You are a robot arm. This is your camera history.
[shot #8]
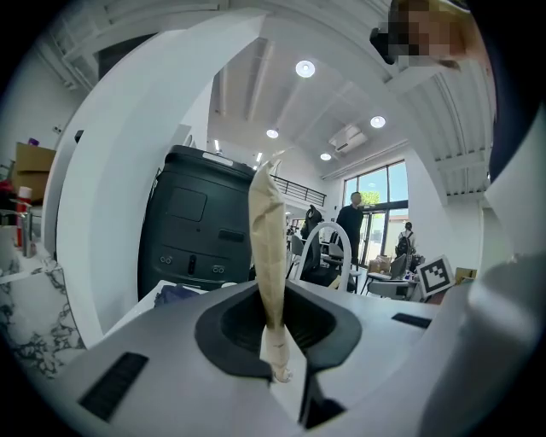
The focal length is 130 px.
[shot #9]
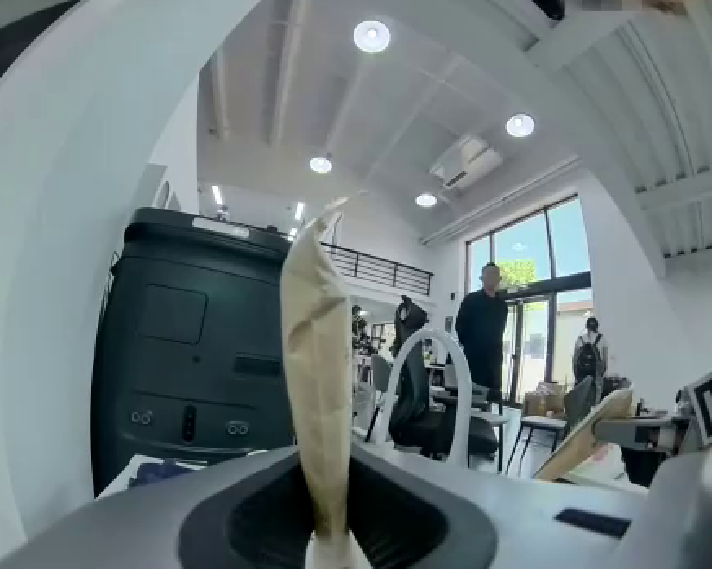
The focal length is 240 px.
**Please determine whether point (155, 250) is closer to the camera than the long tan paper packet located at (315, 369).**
no

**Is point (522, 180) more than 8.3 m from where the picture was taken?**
no

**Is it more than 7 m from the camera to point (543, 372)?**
no

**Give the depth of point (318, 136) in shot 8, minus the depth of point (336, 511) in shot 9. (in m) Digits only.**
4.89

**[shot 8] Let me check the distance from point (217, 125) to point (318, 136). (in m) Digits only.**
4.55

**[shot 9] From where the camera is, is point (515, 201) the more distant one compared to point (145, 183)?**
yes

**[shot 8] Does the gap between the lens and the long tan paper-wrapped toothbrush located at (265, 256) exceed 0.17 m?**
no

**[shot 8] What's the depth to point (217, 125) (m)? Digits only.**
4.84

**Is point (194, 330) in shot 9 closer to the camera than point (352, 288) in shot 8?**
yes

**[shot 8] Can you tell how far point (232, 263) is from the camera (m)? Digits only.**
0.56

